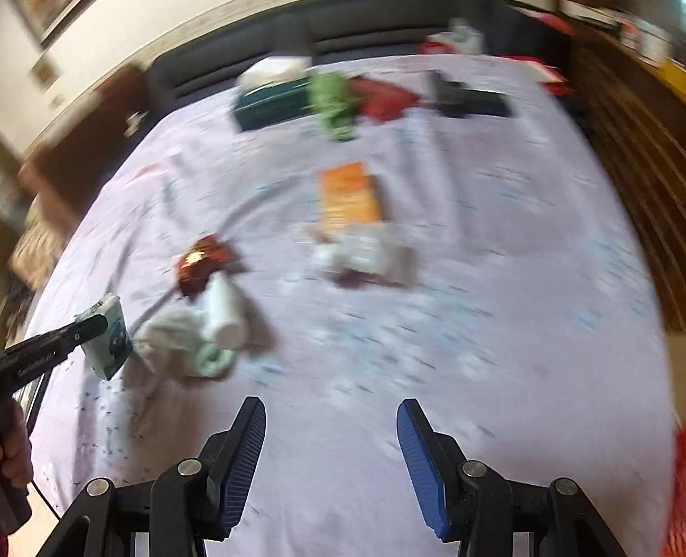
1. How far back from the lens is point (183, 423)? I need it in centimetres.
Depth: 23.6 centimetres.
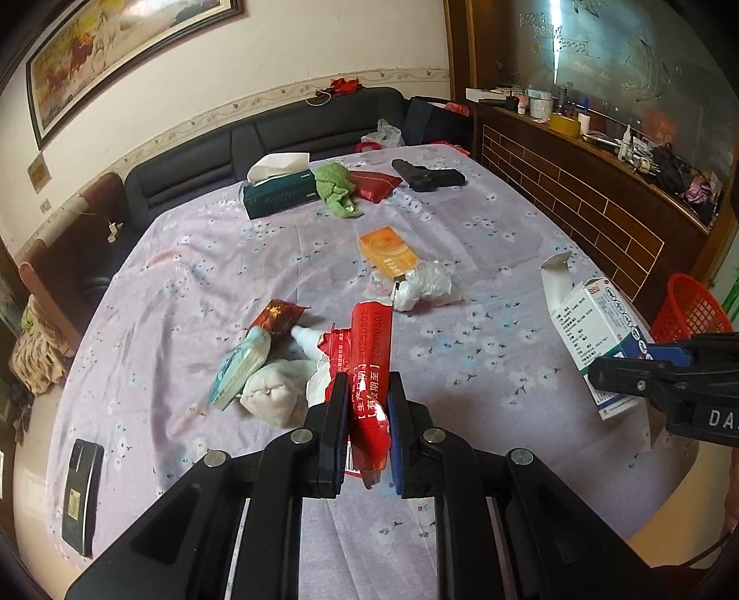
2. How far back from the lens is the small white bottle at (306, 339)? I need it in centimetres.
Depth: 26.4 centimetres.
